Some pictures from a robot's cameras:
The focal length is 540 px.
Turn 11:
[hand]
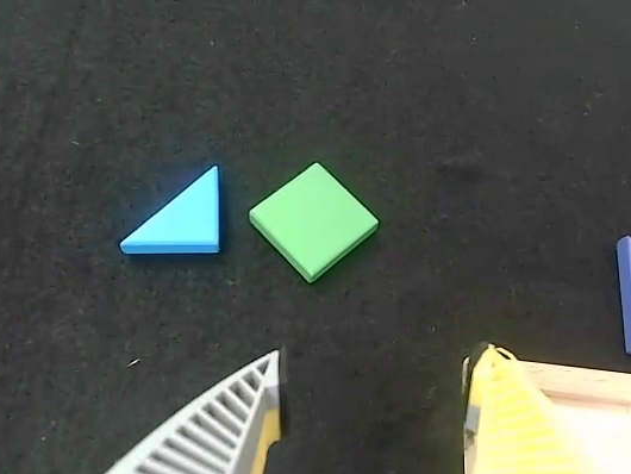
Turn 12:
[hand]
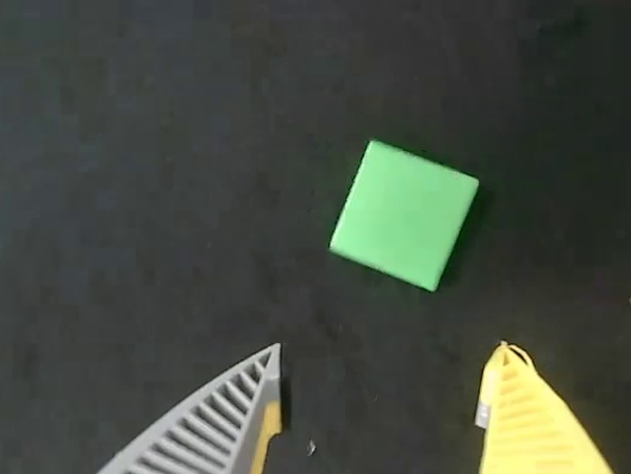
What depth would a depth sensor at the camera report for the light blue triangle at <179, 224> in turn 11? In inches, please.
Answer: 7.6in
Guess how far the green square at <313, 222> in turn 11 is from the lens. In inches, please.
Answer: 7.8in
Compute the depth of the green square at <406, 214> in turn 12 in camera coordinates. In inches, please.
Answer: 6.3in
